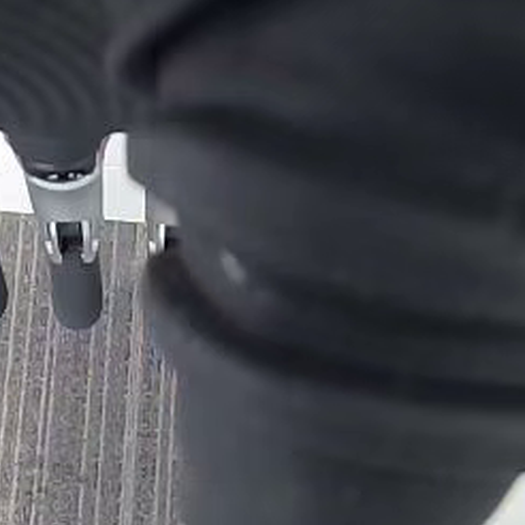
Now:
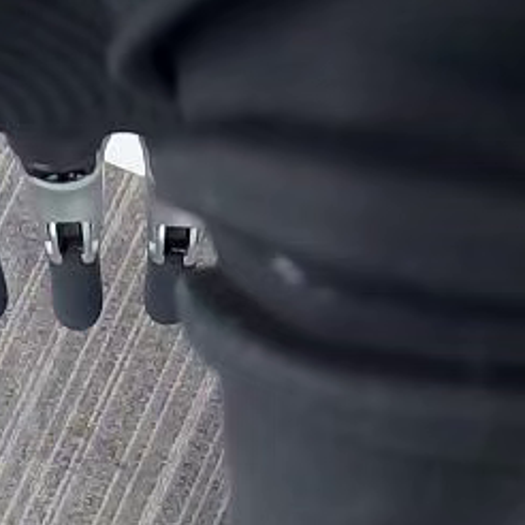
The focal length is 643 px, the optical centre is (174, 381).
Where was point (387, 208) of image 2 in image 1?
on the gripper
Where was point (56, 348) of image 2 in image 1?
out of view
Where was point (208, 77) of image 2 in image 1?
on the gripper
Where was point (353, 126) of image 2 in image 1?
on the gripper
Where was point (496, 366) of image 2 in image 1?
on the gripper
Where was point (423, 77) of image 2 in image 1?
on the gripper
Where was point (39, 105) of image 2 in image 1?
on the gripper
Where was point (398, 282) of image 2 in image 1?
on the gripper
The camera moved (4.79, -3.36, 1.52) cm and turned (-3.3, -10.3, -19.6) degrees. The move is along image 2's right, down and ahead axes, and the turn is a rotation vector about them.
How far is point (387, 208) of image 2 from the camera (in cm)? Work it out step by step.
Same point in image 1: it moves with the camera, so can't triangulate
Depth ≈ 5.3 cm
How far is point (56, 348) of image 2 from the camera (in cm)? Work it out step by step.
Same point in image 1: out of view, so can't triangulate
Depth ≈ 56.2 cm
